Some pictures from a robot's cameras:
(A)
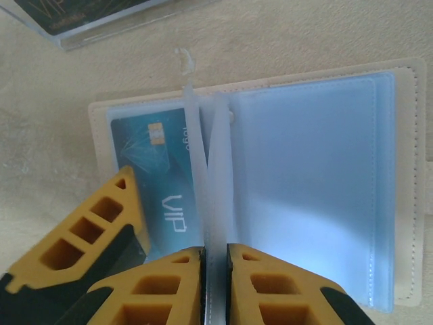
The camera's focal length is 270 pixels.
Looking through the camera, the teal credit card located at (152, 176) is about 0.14 m away.
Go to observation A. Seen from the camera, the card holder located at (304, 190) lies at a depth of 0.12 m.
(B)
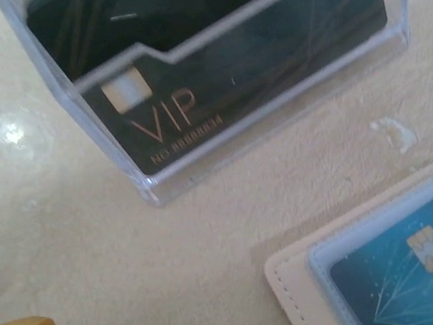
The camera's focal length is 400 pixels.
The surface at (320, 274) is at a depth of 0.11 m.
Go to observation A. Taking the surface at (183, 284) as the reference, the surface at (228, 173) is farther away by 0.06 m.
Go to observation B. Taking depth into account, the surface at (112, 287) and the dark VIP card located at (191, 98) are 0.06 m apart.
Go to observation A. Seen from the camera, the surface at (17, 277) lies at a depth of 0.08 m.
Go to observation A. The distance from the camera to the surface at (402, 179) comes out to 0.11 m.
